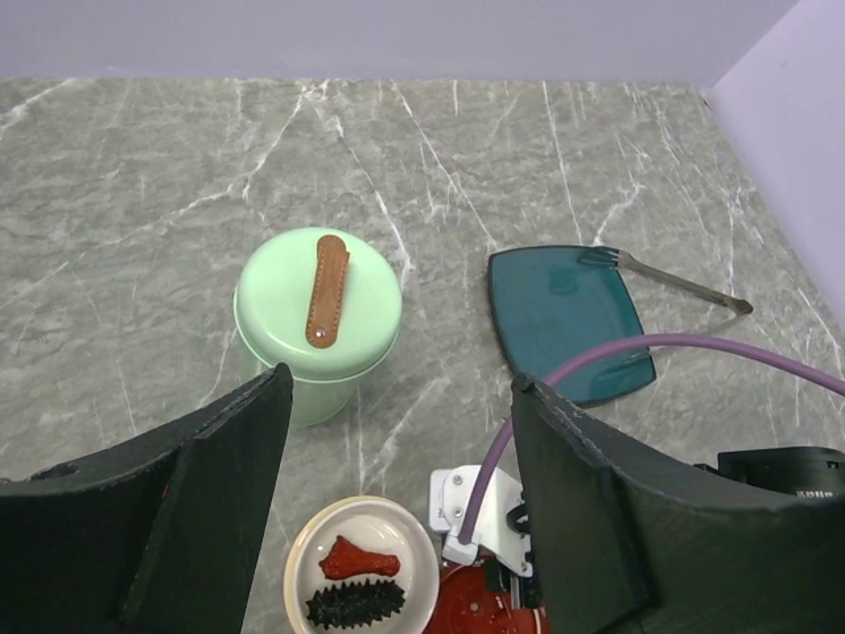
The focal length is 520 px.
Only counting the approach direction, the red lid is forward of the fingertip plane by 8 mm.
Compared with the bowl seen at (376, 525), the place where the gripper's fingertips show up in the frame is higher.
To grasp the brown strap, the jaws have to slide left.
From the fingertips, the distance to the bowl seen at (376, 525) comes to 306 mm.
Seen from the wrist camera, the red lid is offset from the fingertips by 46 mm right.
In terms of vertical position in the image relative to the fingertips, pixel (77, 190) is further up.
